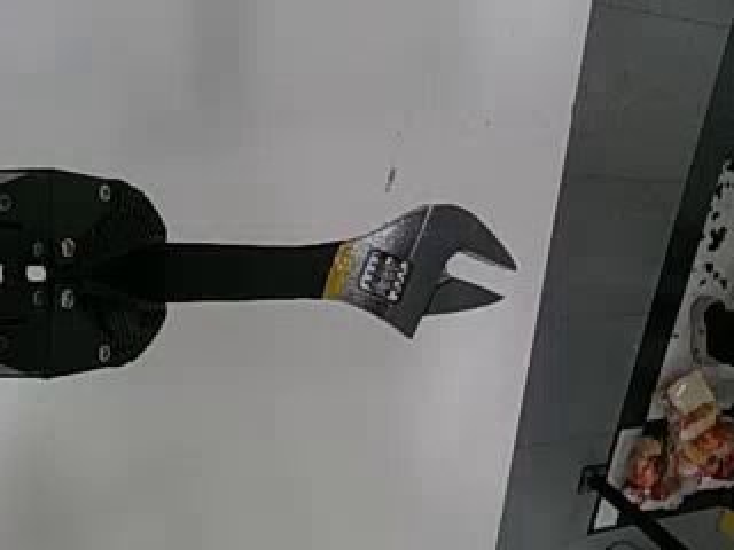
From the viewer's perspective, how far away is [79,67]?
24.5cm

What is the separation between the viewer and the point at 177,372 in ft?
1.034

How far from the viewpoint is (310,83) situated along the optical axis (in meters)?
0.293

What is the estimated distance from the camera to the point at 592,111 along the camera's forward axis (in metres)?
1.287

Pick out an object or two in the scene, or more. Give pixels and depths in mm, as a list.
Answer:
- wrench [395,273]: 186 mm

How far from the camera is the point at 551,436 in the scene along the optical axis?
1.598m

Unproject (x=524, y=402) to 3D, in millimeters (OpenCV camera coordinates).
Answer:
(456, 374, 1505)

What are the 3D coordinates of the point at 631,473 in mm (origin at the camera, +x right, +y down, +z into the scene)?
(869, 657, 1721)

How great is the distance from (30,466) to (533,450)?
153.6cm

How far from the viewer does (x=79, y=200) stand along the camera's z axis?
5.19 inches

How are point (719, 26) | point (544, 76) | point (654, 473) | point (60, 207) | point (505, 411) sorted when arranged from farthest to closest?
1. point (654, 473)
2. point (719, 26)
3. point (505, 411)
4. point (544, 76)
5. point (60, 207)

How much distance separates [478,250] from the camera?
190 millimetres

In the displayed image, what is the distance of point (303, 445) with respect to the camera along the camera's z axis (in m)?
0.369

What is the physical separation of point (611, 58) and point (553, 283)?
577mm

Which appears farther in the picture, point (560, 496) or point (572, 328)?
point (560, 496)

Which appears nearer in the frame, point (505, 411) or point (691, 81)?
point (505, 411)

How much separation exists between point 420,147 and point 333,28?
0.302 ft

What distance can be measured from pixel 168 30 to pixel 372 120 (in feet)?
0.420
